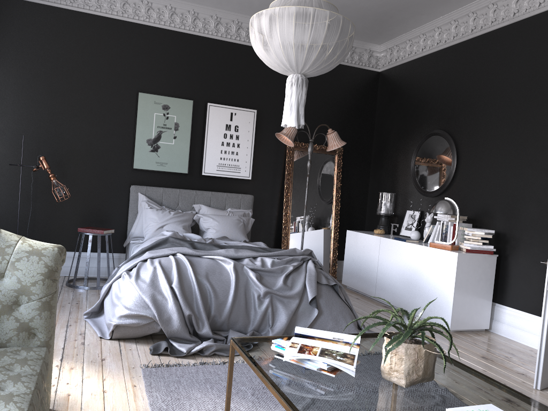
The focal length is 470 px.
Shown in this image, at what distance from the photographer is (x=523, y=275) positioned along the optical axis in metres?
5.08

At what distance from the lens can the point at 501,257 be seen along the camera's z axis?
537cm

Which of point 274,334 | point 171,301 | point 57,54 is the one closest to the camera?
point 171,301

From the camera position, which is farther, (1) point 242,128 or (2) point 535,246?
(1) point 242,128

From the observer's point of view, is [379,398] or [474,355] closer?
[379,398]

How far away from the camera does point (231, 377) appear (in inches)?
100

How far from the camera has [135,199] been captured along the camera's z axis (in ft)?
21.4

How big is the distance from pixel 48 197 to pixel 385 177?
195 inches

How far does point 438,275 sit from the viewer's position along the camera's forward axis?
5353 mm

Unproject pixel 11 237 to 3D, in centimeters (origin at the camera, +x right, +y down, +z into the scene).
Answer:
(-148, 13, 268)

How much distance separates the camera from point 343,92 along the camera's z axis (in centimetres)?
772

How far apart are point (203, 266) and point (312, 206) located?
342 cm

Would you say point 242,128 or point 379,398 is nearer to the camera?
point 379,398

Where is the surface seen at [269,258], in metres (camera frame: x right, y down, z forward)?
(-0.04, 0.43, 4.77)

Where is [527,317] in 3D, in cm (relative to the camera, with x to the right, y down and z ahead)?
(266, 107, 498)

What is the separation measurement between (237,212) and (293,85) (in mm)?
3674

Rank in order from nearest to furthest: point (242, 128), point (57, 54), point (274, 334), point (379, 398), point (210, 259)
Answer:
point (379, 398) < point (274, 334) < point (210, 259) < point (57, 54) < point (242, 128)

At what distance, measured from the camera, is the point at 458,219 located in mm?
5354

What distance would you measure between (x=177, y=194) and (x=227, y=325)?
9.66 ft

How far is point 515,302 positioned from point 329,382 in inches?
155

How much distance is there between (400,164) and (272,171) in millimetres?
1969

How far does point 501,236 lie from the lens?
5386mm

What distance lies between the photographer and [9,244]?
103 inches
